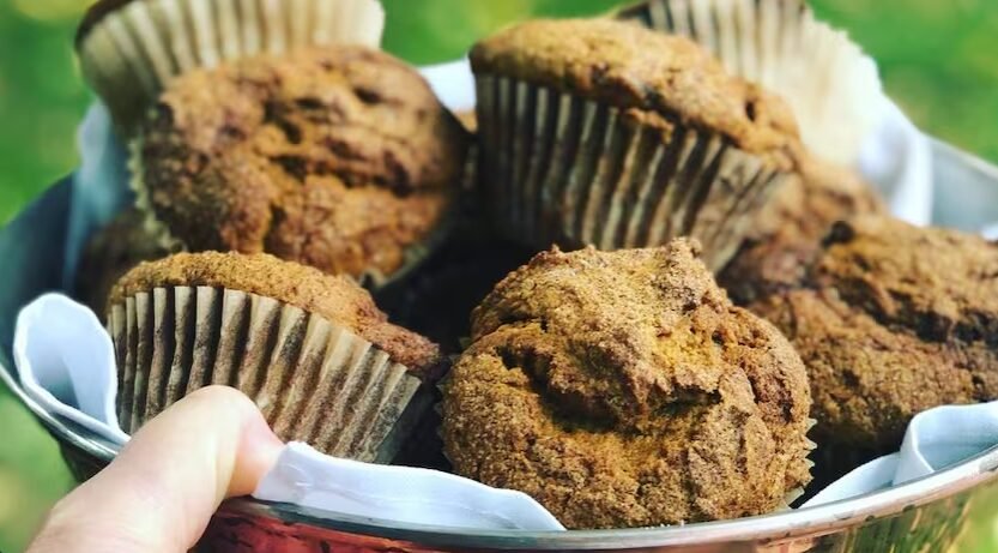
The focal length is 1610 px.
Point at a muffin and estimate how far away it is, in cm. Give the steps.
Location: (629, 395)
Edges: (457, 362), (809, 424)
Size in the image = √((809 - 457)² + (424 - 362)²) = 357 px
Physical size ≈ 7.0 cm
Depth = focal length · physical size / size in the image = 1610 · 7.0 / 357 = 31.6 cm
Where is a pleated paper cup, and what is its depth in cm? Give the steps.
Location: (264, 368)
Edges: (108, 325), (424, 412)
Size in the image = √((424 - 108)² + (412 - 325)²) = 328 px
Physical size ≈ 6.8 cm
Depth = focal length · physical size / size in the image = 1610 · 6.8 / 328 = 33.4 cm
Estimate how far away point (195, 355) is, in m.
0.330
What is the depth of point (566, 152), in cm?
39.9
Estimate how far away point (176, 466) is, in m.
0.284
